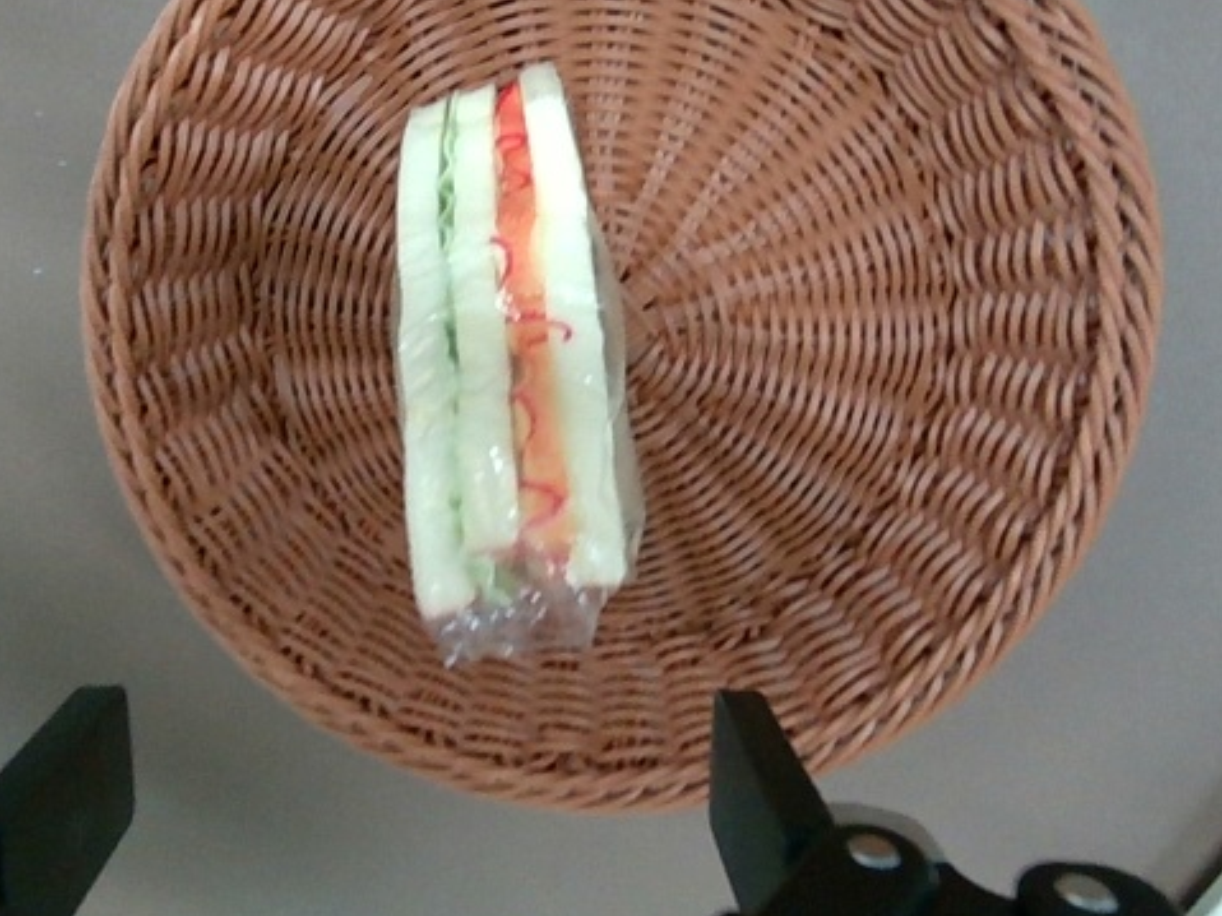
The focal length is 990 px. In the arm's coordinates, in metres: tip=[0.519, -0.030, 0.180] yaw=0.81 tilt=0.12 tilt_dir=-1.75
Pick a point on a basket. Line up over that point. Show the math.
Basket: pixel (878, 274)
Where the gripper would land: (467, 580)
Error right in the picture ≈ 0.111 m
Error up in the picture ≈ 0.052 m
Picture right, in the arm's axes = (cos(yaw), sin(yaw)) = (cos(0.81), sin(0.81)) = (0.689, 0.724)
Picture up, in the arm's axes = (-sin(yaw), cos(yaw)) = (-0.724, 0.689)
Move = error right × picture right + error up × picture up = 0.111 × (0.689, 0.724) + 0.052 × (-0.724, 0.689) = (0.039, 0.116) m
Target = tip + move = (0.519, -0.030) + (0.039, 0.116) = (0.558, 0.086) m
Distance to move = √(0.039² + 0.116²) = 0.122 m
Lined up to begin with (within 0.02 m)? 0.122 ≥ 0.02, so no
